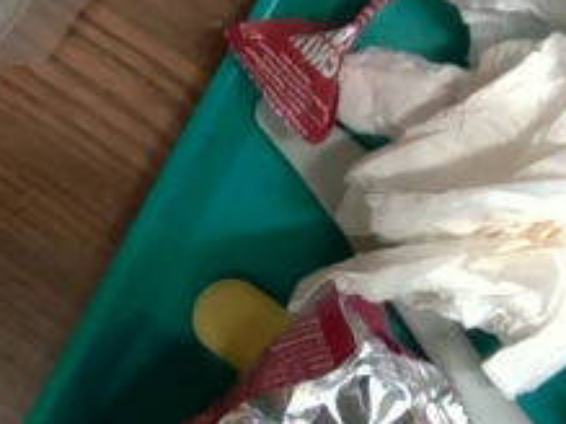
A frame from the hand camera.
**How far off is the spot at column 564, row 241 from the spot at column 37, row 50, in m?**
0.145 metres.

**What's the depth to the spot at column 564, row 241, in m?**
0.203 metres.

**What's the camera's distance to the spot at column 86, row 221, in m?**
0.245 metres.

